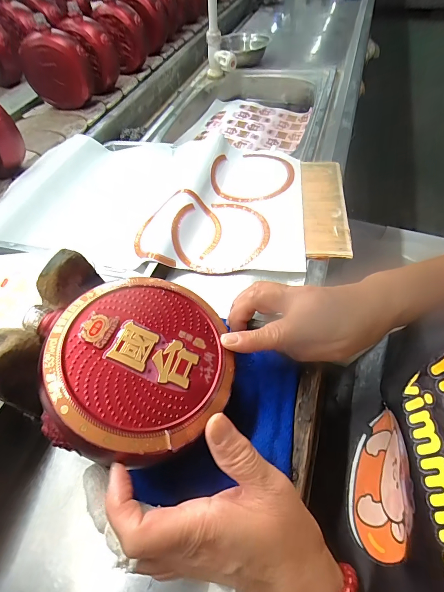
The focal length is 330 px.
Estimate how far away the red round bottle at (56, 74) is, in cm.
70.7
